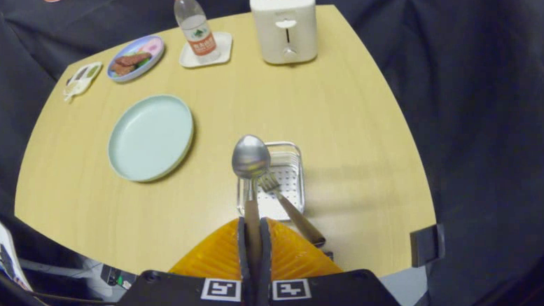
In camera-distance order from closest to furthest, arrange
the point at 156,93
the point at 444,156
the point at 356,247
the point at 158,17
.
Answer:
the point at 356,247 < the point at 156,93 < the point at 158,17 < the point at 444,156

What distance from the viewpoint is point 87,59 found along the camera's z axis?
631 millimetres

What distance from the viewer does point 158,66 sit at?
527mm

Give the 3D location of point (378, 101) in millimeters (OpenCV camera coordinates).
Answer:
(210, -108, 395)

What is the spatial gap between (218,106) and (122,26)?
0.696 meters

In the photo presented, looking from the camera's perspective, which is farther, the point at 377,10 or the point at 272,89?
the point at 377,10

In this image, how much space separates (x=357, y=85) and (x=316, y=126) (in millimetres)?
144

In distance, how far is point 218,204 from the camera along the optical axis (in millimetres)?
345

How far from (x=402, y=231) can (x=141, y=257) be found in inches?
16.78

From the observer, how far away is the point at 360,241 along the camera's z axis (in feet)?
0.936

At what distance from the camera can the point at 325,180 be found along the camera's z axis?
34.0 centimetres

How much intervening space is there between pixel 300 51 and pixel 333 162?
261 mm

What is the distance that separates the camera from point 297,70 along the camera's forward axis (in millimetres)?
455

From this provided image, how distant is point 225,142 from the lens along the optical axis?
1.300 feet

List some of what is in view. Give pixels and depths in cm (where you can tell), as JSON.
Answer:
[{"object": "fork", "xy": [286, 201]}, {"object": "white toaster", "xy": [284, 24], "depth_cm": 33.4}, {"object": "water bottle", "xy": [194, 27]}, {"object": "wire cutlery holder", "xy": [287, 173]}, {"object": "spoon", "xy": [250, 159]}, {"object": "pale green plate", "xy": [150, 138], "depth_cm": 41.4}]

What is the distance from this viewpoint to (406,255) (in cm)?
25.9

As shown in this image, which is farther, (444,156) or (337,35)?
(444,156)

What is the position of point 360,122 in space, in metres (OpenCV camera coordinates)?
(0.160, -0.057, 0.380)
